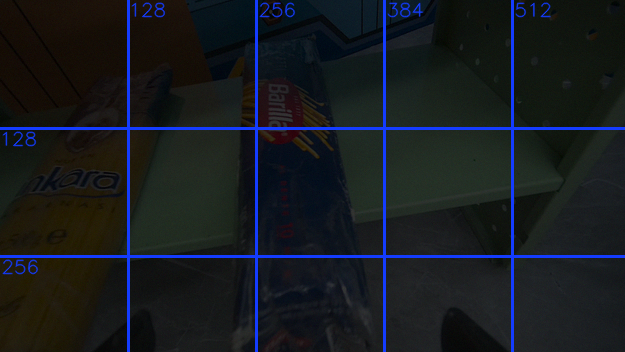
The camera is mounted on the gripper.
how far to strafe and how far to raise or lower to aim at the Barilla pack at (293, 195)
0.1 cm to the left, 0.6 cm up
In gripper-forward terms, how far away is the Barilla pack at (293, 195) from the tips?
6.2 cm
